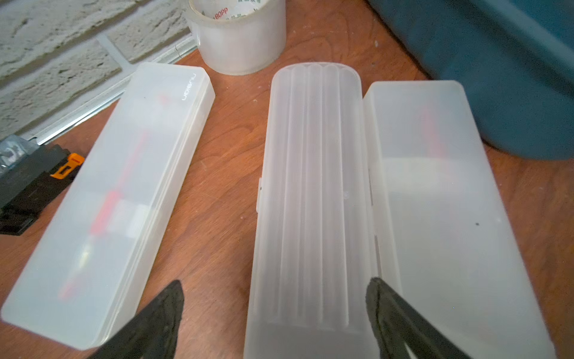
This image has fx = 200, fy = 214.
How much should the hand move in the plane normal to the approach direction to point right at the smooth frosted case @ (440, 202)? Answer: 10.7cm to the right, 1.4cm up.
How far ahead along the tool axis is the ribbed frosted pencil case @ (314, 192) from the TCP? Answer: 6.1cm.
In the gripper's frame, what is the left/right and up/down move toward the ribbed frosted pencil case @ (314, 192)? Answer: 2.5cm to the right, 1.4cm up.
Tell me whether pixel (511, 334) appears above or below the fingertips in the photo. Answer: Below.
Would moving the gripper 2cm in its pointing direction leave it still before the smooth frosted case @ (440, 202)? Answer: Yes.
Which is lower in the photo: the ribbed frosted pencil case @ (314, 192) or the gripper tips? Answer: The gripper tips.
